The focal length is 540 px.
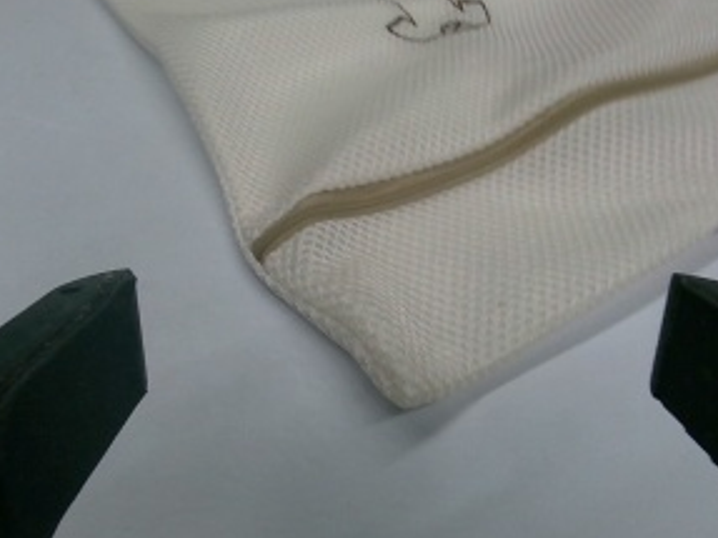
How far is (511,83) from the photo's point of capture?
0.771ft

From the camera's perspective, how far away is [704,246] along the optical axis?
0.663 ft

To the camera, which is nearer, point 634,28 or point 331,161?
point 331,161

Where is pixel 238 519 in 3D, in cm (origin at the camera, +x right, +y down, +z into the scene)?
(-3.2, 6.6, 14.3)

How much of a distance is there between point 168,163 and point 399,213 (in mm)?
99

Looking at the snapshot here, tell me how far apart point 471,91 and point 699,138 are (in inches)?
3.70

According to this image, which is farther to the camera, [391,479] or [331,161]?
[331,161]

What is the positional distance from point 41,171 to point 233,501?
159 mm

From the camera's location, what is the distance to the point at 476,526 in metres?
0.145

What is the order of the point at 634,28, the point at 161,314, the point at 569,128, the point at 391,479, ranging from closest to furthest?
the point at 391,479
the point at 161,314
the point at 569,128
the point at 634,28

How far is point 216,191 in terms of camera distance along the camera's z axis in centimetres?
21.5

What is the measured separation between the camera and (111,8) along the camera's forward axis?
0.286 m

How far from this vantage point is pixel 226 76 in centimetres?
24.1

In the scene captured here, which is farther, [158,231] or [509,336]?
[158,231]

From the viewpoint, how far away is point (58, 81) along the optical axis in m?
0.255

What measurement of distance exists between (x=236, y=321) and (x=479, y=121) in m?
0.127

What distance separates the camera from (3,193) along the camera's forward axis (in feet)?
0.687

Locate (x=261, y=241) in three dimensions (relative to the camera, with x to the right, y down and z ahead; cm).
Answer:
(-3.4, -1.0, 18.5)

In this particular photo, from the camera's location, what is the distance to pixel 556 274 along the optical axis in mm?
184

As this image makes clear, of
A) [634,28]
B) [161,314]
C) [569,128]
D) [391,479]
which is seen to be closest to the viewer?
[391,479]

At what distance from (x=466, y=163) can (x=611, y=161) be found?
0.190ft

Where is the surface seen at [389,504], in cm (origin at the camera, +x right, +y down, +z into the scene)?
(0.8, 6.3, 14.7)

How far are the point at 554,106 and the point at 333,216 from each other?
0.105 meters
